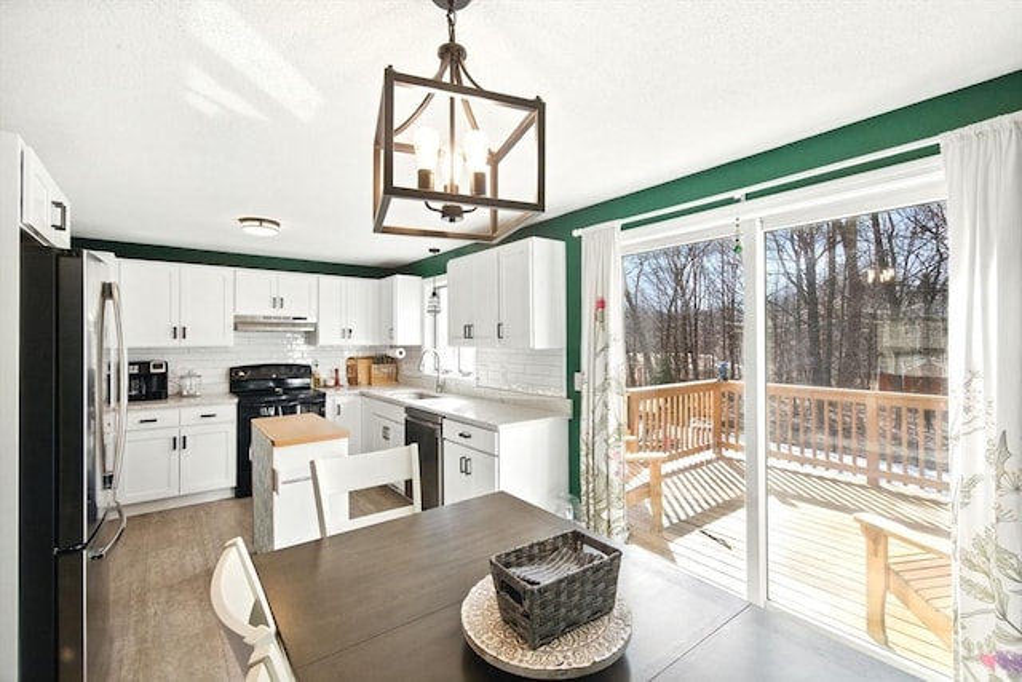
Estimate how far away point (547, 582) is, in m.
1.05
